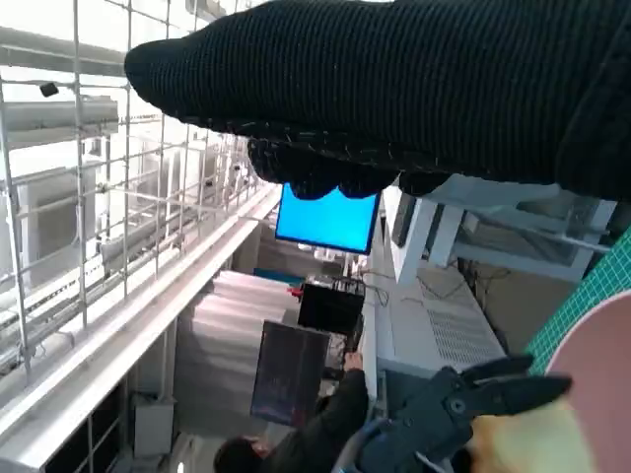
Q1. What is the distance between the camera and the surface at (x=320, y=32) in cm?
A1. About 7.6 cm.

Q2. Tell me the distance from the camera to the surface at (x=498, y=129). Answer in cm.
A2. The surface at (x=498, y=129) sits about 7.2 cm away.

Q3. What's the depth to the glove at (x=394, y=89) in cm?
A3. Its depth is about 7.4 cm.

